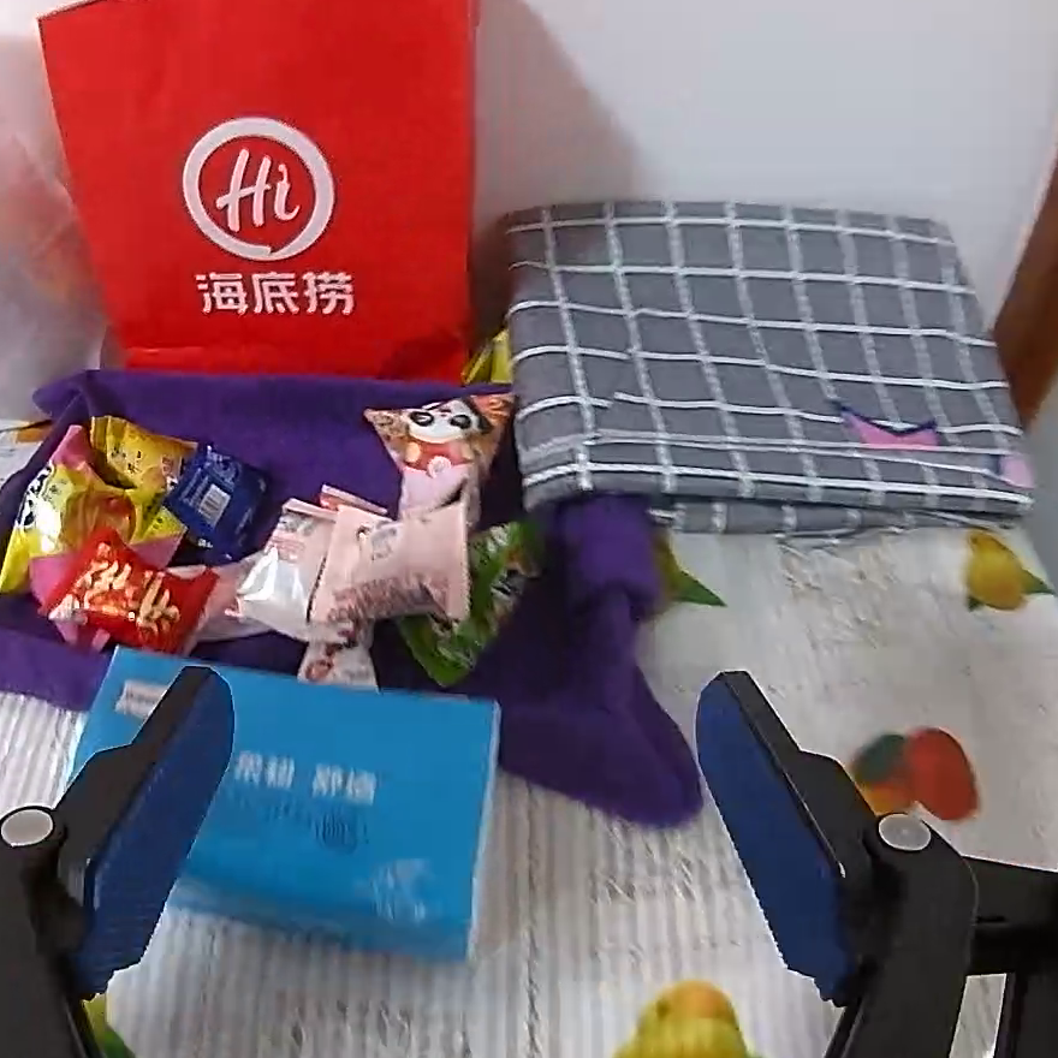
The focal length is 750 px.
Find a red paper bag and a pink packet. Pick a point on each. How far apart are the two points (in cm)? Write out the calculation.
Red paper bag: at (267, 135), depth ~ 33.6 cm
Pink packet: at (387, 564), depth ~ 29.9 cm
Gap across the image ~ 21.9 cm
Depth gap = 33.6 - 29.9 = 3.7 cm
Distance = sqrt(gap across the image**2 + depth gap**2) = sqrt(21.9**2 + 3.7**2) = 22.2 cm
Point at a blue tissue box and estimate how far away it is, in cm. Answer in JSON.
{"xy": [346, 819], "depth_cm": 22.3}
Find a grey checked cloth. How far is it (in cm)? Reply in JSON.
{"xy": [754, 368], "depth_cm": 41.7}
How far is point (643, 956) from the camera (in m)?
0.24
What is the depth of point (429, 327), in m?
0.42
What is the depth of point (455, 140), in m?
0.34
